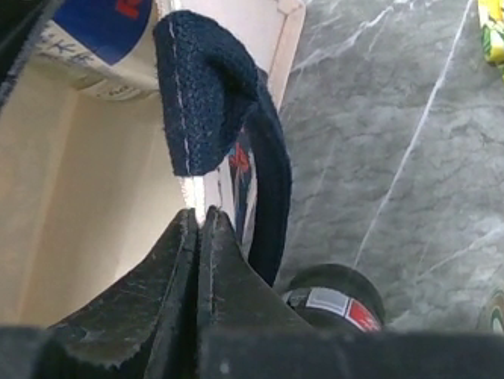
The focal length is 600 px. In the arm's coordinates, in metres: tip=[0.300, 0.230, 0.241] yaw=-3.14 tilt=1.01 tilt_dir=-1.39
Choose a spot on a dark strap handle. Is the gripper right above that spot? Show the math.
Dark strap handle: at (205, 87)
Going straight down, the gripper lands at: (317, 219)
Error right in the picture ≈ 0.007 m (measured in the arm's xy plane; from this camera angle, the point appears left of the landing spot)
Error up in the picture ≈ 0.030 m
Picture right, in the arm's axes = (cos(yaw), sin(yaw)) = (cos(-3.14), sin(-3.14)) = (-1.000, -0.002)
Picture up, in the arm's axes = (-sin(yaw), cos(yaw)) = (0.002, -1.000)
Move = error right · picture right + error up · picture up = 0.007 · (-1.000, -0.002) + 0.030 · (0.002, -1.000) = (-0.007, -0.030) m
New position = tip + move = (0.300, 0.230) + (-0.007, -0.030) = (0.293, 0.200) m
Distance to move = √((-0.007)² + (-0.030)²) = 0.031 m
Lined up (within 0.02 m)? 0.031 ≥ 0.02, so no
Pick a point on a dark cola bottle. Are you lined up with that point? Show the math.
Dark cola bottle: at (333, 299)
Going straight down, the gripper lands at: (317, 219)
Error right in the picture ≈ 0.022 m
Error up in the picture ≈ -0.030 m
Picture right, in the arm's axes = (cos(yaw), sin(yaw)) = (cos(-3.14), sin(-3.14)) = (-1.000, -0.002)
Picture up, in the arm's axes = (-sin(yaw), cos(yaw)) = (0.002, -1.000)
Move = error right · picture right + error up · picture up = 0.022 · (-1.000, -0.002) + (-0.030) · (0.002, -1.000) = (-0.022, 0.030) m
New position = tip + move = (0.300, 0.230) + (-0.022, 0.030) = (0.278, 0.260) m
Distance to move = √((-0.022)² + 0.030²) = 0.037 m
Lined up (within 0.02 m)? 0.037 ≥ 0.02, so no
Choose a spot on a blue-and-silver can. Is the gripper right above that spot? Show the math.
Blue-and-silver can: at (99, 3)
Going straight down, the gripper lands at: (317, 219)
Error right in the picture ≈ -0.048 m
Error up in the picture ≈ 0.073 m
Picture right, in the arm's axes = (cos(yaw), sin(yaw)) = (cos(-3.14), sin(-3.14)) = (-1.000, -0.002)
Picture up, in the arm's axes = (-sin(yaw), cos(yaw)) = (0.002, -1.000)
Move = error right · picture right + error up · picture up = -0.048 · (-1.000, -0.002) + 0.073 · (0.002, -1.000) = (0.048, -0.073) m
New position = tip + move = (0.300, 0.230) + (0.048, -0.073) = (0.348, 0.157) m
Distance to move = √(0.048² + (-0.073)²) = 0.087 m
Lined up (within 0.02 m)? 0.087 ≥ 0.02, so no
